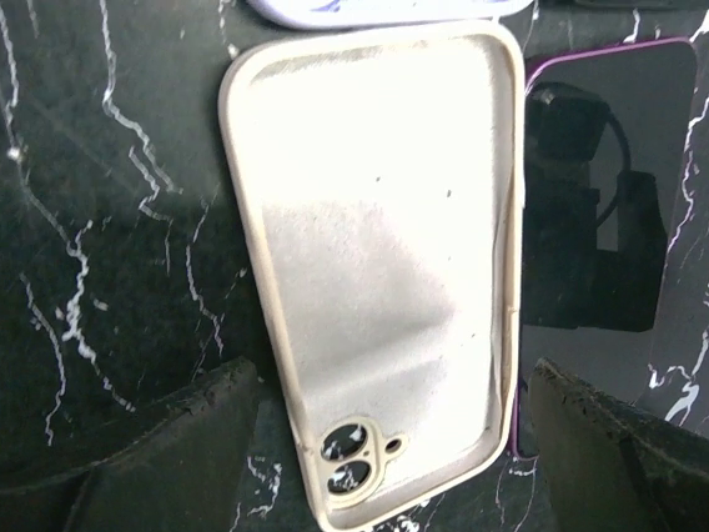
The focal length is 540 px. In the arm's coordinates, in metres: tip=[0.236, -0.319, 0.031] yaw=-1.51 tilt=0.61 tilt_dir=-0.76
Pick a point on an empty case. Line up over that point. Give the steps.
Empty case: pixel (378, 275)
Going straight down, the gripper lands at: (366, 342)
Offset right in the picture: about 0.004 m
Offset up in the picture: about 0.022 m
Picture right, in the arm's axes = (cos(yaw), sin(yaw)) = (cos(-1.51), sin(-1.51)) = (0.061, -0.998)
Picture up, in the arm's axes = (-sin(yaw), cos(yaw)) = (0.998, 0.061)
Move = offset right * picture right + offset up * picture up = 0.004 * (0.061, -0.998) + 0.022 * (0.998, 0.061) = (0.022, -0.003) m
Target = tip + move = (0.236, -0.319) + (0.022, -0.003) = (0.258, -0.322) m
Distance to move = sqrt(0.022^2 + (-0.003)^2) = 0.022 m
Lined up before the move (within 0.02 m)? 0.022 >= 0.02, so no
